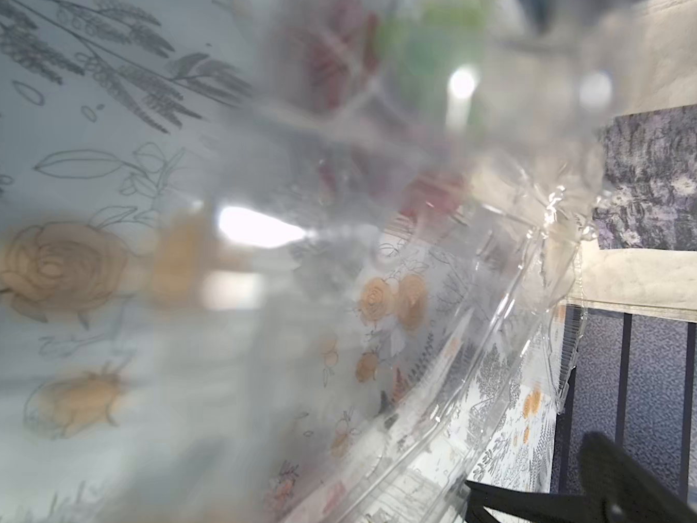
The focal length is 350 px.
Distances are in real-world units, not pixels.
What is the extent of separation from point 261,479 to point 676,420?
2.220 ft

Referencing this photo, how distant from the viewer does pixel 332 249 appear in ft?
0.65

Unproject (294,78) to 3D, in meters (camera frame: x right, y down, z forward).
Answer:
(-0.025, -0.084, 0.175)

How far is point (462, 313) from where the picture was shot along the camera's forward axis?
310mm

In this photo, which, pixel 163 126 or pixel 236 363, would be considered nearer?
pixel 163 126

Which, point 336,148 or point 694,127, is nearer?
point 336,148

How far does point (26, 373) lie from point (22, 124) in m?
0.07

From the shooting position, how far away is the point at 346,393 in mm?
214

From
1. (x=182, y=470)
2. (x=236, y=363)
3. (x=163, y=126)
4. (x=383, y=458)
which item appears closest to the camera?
(x=182, y=470)

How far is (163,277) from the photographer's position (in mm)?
145

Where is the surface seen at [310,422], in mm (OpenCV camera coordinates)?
(-19, 82, 197)

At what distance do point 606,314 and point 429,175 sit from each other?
0.56 metres

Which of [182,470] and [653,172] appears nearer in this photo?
[182,470]

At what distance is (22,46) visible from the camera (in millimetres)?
116

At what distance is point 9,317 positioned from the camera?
0.391ft

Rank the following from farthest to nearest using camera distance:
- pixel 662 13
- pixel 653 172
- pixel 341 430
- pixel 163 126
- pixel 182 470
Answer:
pixel 653 172 → pixel 662 13 → pixel 341 430 → pixel 163 126 → pixel 182 470

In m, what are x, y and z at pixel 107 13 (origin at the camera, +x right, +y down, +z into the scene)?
(-0.078, -0.077, 0.127)

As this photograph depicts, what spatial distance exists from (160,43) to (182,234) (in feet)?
0.21

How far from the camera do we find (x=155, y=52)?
5.39 inches

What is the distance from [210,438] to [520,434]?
1.413ft

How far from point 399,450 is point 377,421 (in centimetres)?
3.9

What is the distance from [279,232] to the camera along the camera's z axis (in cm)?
17.6

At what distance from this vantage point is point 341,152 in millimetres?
198
